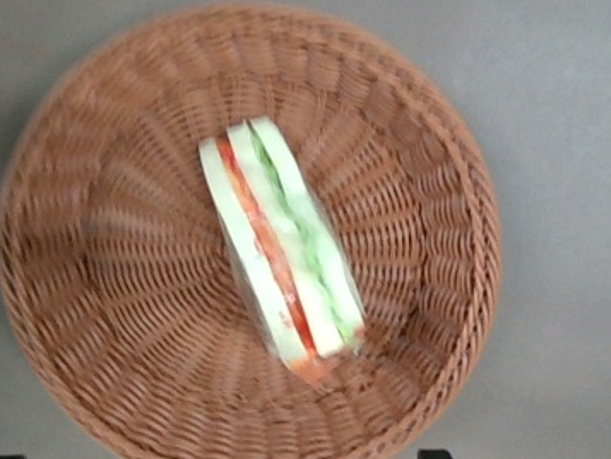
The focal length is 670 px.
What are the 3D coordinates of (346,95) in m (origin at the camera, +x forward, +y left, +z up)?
(0.398, -0.025, 0.080)

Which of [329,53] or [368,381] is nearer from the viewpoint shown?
[329,53]

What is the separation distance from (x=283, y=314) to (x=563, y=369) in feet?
0.775

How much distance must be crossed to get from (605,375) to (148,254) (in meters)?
0.321

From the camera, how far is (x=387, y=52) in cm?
35.6

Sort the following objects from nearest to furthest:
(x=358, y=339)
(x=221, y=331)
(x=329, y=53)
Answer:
(x=358, y=339)
(x=329, y=53)
(x=221, y=331)

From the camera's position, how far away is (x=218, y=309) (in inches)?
16.88

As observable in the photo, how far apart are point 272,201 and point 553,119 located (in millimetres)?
193

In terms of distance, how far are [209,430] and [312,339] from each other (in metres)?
0.154

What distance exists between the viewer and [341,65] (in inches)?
14.61

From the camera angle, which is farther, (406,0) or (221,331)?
(221,331)

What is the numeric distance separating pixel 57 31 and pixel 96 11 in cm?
2.8

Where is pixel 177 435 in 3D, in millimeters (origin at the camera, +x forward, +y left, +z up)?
(426, 83, -133)

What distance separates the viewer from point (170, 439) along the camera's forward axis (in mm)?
424

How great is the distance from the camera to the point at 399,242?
1.376 feet

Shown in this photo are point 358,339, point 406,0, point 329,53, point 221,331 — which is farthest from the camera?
point 221,331

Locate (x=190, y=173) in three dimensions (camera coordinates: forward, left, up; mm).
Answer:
(418, 72, 35)

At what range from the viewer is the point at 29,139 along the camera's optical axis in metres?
0.372

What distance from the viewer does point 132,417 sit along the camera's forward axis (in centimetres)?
42.3

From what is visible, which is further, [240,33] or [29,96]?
[29,96]

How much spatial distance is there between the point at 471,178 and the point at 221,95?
0.517 feet

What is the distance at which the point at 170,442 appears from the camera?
1.382ft

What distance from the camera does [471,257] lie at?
1.268 ft
